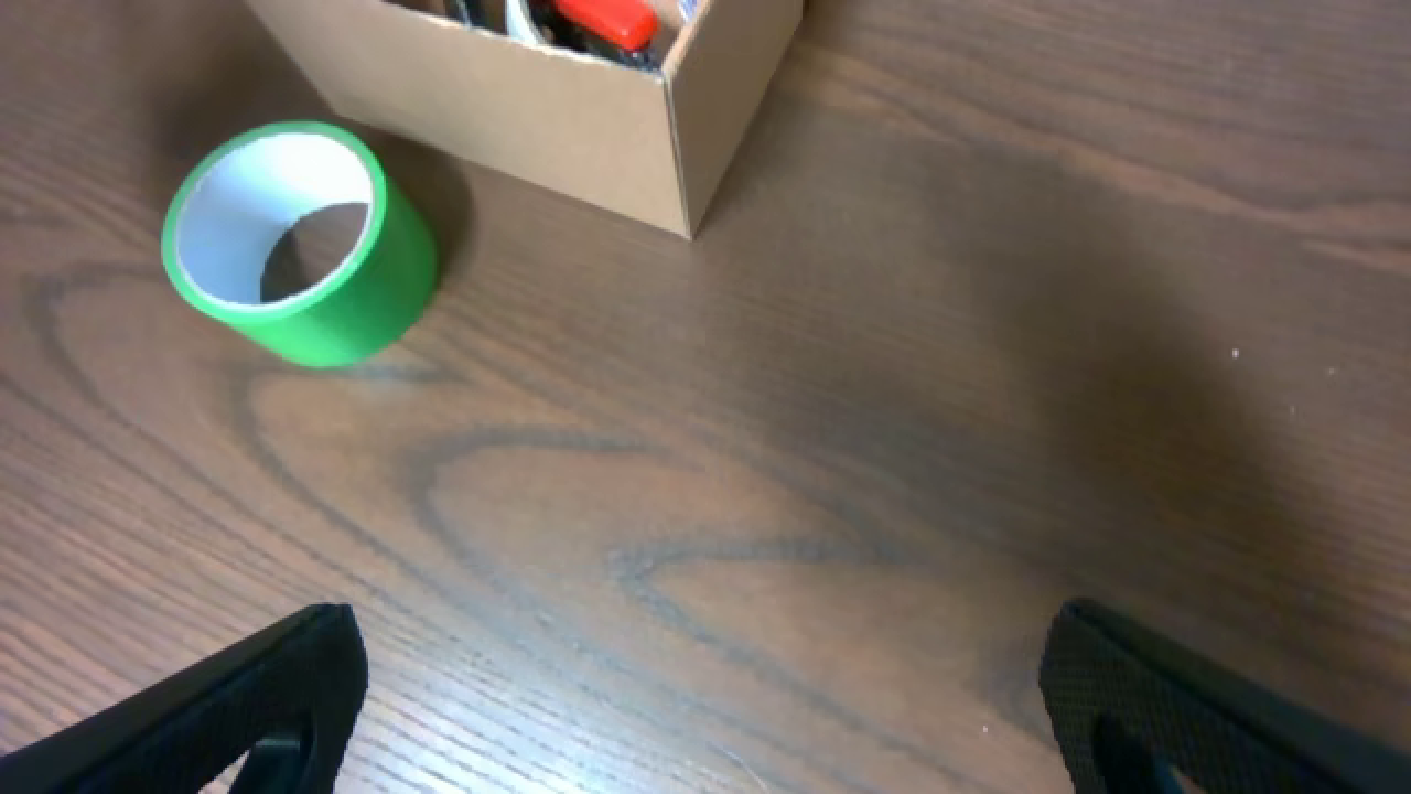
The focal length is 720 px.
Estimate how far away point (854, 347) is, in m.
0.295
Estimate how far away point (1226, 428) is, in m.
0.275
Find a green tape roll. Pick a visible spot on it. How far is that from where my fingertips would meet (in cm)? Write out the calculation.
Where the fingertips would meet: at (697, 656), depth ≈ 9.5 cm
Green tape roll: at (296, 166), depth ≈ 30.2 cm
Ahead = object depth - fingertip depth = 30.2 - 9.5 = 20.7 cm
Right of the fingertips ≈ -17.1 cm
Down from the fingertips ≈ -13.2 cm
Straight-line distance = √(ahead² + right² + down²) = √(20.7² + (-17.1)² + (-13.2)²) = 29.9 cm
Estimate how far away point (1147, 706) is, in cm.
7.3
